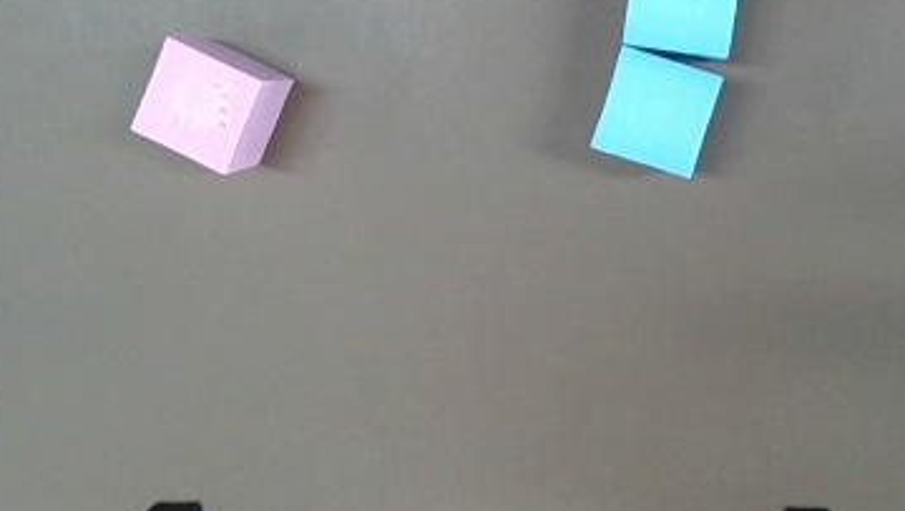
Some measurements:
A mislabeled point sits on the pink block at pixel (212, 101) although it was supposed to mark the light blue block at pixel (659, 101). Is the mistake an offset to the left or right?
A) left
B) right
A
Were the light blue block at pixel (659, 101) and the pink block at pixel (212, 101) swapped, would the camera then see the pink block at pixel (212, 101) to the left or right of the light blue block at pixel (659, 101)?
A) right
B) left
A
